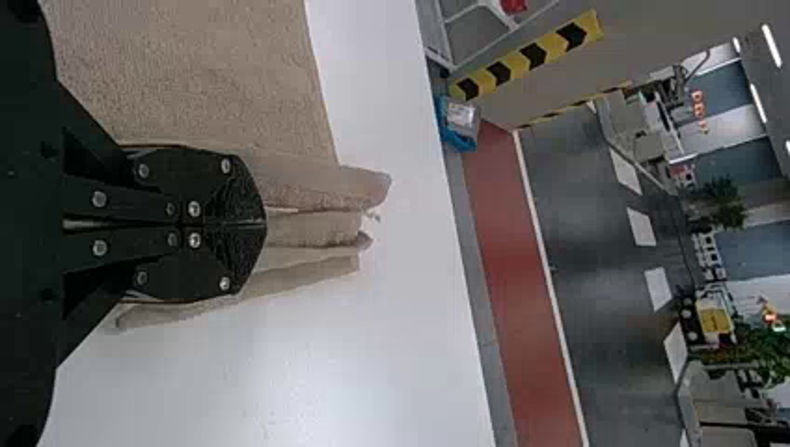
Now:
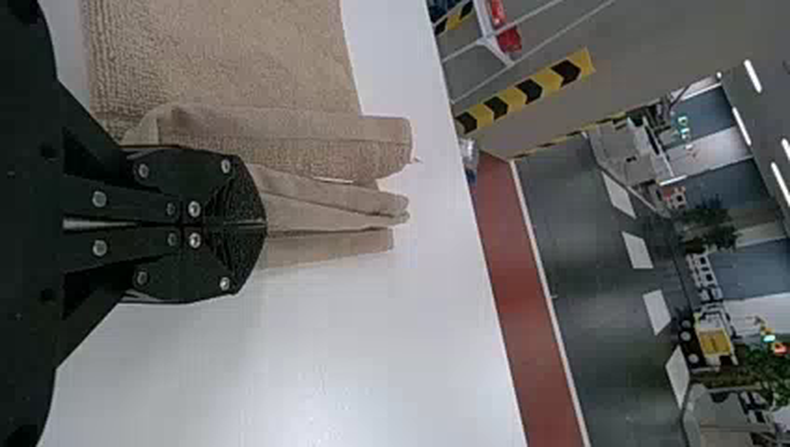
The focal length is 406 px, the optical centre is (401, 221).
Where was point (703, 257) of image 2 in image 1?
[709, 237]
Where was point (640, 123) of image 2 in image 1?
[651, 99]
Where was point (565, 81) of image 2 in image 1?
[571, 45]
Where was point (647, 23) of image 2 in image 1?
out of view
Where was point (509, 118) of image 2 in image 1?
[512, 84]
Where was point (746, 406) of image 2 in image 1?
[742, 384]
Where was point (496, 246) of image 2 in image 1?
[495, 217]
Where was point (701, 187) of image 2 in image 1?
[712, 165]
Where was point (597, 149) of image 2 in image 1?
[605, 124]
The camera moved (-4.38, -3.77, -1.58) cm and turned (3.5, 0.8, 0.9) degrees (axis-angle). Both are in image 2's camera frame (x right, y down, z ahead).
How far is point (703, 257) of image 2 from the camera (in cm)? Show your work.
Match in image 1: (709, 237)
Lens distortion: small
Corrected for the turn = (709, 237) rotated by (-3.5, -0.8, -0.9) degrees = (702, 257)
Disparity in x = 702 - 703 = -1 px, too small to triangulate
Depth: about 1260.1 cm
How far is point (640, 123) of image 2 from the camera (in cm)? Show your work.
Match in image 1: (651, 99)
Lens distortion: small
Corrected for the turn = (651, 99) rotated by (-3.5, -0.8, -0.9) degrees = (638, 123)
Disparity in x = 638 - 640 = -2 px, too small to triangulate
Depth: about 812.6 cm
